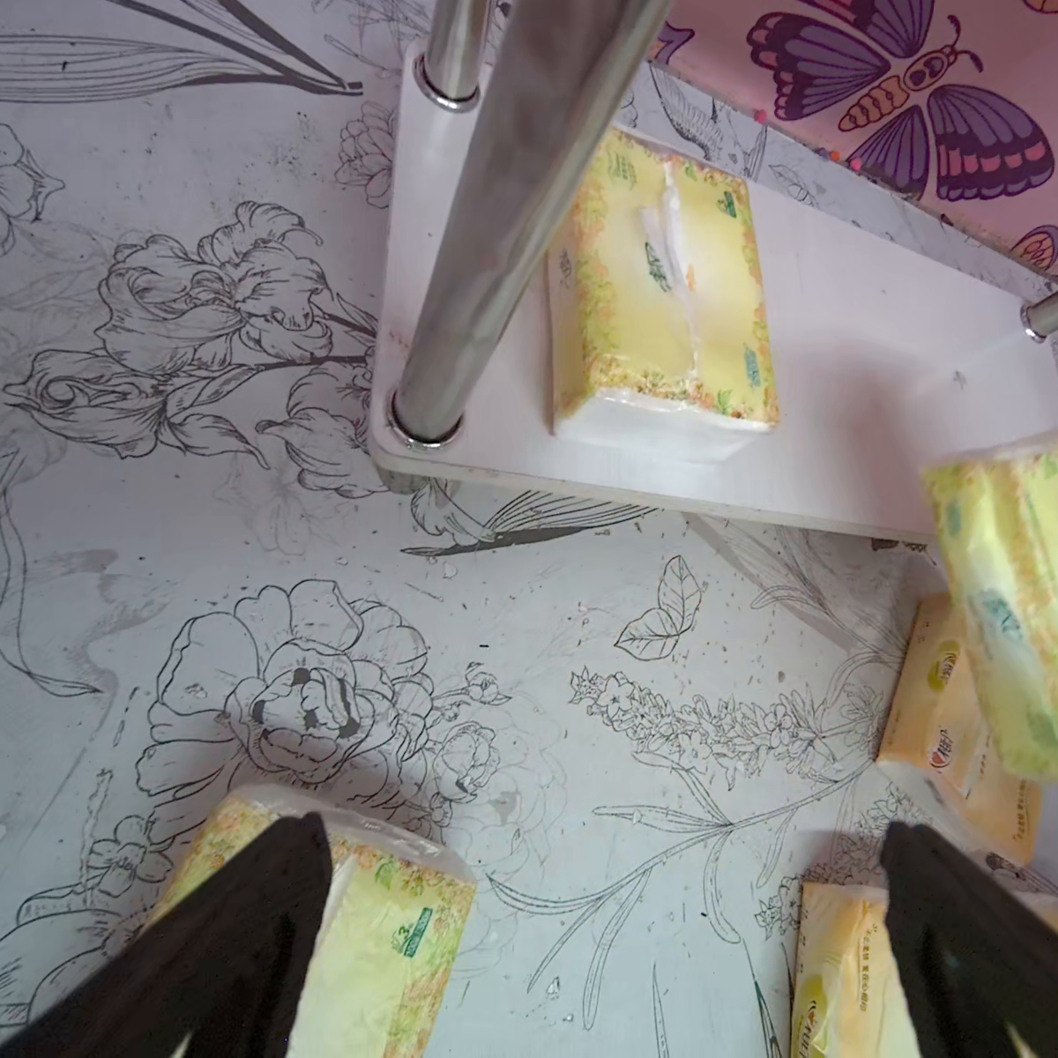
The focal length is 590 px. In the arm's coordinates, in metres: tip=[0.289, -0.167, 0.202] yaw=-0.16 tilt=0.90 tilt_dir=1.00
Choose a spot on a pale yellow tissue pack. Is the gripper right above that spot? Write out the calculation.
Pale yellow tissue pack: at (1043, 509)
Spot straight below the gripper: (410, 782)
Offset right in the picture ≈ 0.193 m
Offset up in the picture ≈ 0.093 m
Picture right, in the arm's axes = (cos(yaw), sin(yaw)) = (cos(-0.16), sin(-0.16)) = (0.987, -0.159)
Picture up, in the arm's axes = (-sin(yaw), cos(yaw)) = (0.159, 0.987)
Move = offset right * picture right + offset up * picture up = 0.193 * (0.987, -0.159) + 0.093 * (0.159, 0.987) = (0.205, 0.061) m
New position = tip + move = (0.289, -0.167) + (0.205, 0.061) = (0.494, -0.106) m
Length of the move = sqrt(0.205^2 + 0.061^2) = 0.214 m
Lined up (within 0.02 m)? 0.214 >= 0.02, so no
